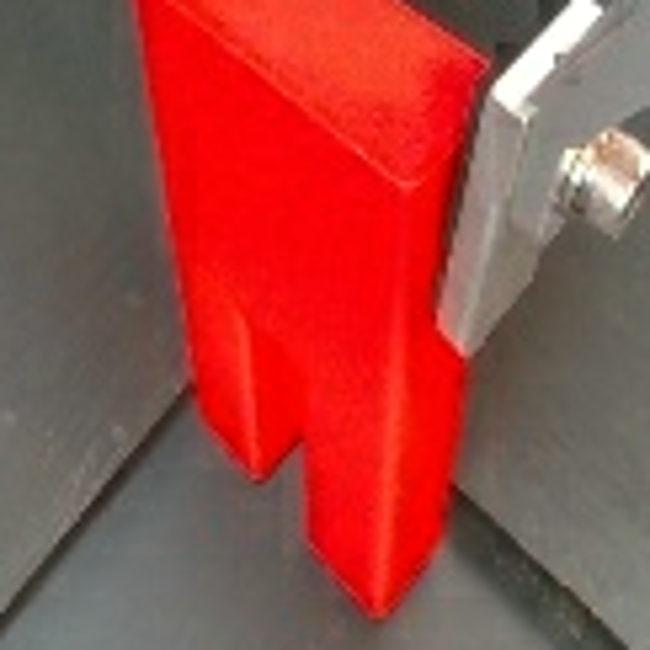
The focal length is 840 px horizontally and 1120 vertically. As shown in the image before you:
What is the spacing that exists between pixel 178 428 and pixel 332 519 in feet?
0.15

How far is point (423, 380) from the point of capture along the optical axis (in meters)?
0.15

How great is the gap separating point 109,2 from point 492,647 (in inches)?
5.63

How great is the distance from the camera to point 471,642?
194 mm

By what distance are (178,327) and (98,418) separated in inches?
1.06

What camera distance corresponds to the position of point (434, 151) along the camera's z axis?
0.12 metres

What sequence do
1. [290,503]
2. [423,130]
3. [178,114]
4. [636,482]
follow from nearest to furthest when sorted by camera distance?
[423,130] → [178,114] → [636,482] → [290,503]

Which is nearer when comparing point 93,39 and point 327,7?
point 327,7

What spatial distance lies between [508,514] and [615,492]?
2.3 centimetres

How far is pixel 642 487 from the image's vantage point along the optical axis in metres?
0.18

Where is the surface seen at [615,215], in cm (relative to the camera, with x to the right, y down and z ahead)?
(3.8, -1.1, 11.1)

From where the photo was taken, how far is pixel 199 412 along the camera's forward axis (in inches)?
8.37

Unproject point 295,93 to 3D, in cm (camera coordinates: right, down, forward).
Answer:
(-0.5, -2.7, 13.0)

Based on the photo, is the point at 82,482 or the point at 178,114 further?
the point at 82,482

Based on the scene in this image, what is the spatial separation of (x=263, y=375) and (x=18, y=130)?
0.07 metres

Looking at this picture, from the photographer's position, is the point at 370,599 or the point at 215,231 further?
the point at 370,599

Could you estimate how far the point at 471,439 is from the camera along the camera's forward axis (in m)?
0.20

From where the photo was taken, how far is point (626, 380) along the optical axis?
186mm

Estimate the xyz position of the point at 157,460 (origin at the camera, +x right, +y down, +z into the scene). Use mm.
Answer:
(-42, 25, 207)

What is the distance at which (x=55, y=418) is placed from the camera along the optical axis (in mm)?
186

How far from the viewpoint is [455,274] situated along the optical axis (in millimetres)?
129

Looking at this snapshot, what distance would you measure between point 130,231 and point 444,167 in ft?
0.32

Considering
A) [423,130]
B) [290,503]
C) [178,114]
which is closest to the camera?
[423,130]
